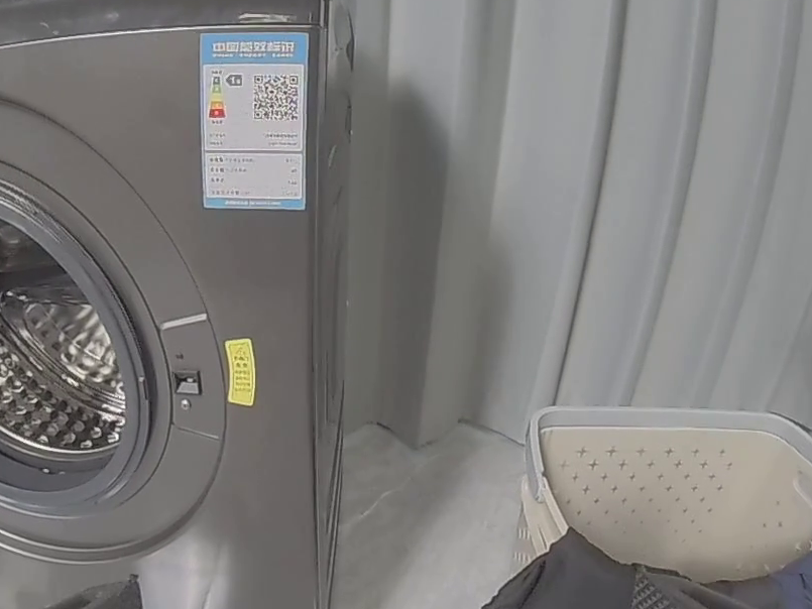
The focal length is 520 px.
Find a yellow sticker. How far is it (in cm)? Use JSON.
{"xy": [239, 353], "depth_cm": 37.7}
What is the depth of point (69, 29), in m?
0.28
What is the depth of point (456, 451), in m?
1.10
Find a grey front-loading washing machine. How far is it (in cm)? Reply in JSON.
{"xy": [37, 293], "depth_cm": 69.8}
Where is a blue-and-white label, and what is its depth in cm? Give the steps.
Position in the image: (252, 79)
Edge pixels: (250, 208), (254, 31)
Span in the image = √((254 − 250)² + (208 − 31)²) = 177 px
Physical span ≈ 11.2 cm
Distance = focal length × physical span / span in the image = 520 × 11.2 / 177 = 32.9 cm
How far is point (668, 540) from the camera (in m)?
0.67
